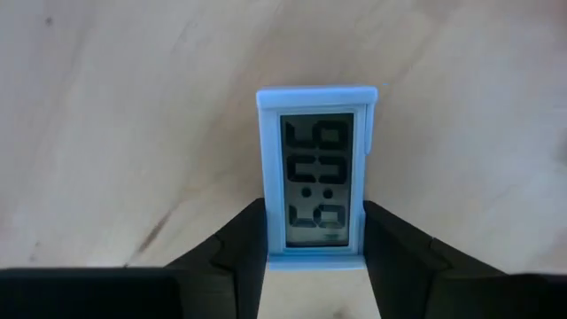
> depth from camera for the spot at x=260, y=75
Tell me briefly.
About 9.4cm from the camera.
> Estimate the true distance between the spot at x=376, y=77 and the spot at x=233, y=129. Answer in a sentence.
It comes to 5.1cm.
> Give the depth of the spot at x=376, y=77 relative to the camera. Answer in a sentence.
I'd say 9.4cm.
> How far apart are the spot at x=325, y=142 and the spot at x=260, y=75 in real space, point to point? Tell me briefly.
3.0cm or so.
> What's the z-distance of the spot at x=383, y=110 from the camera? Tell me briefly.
9.7cm from the camera.
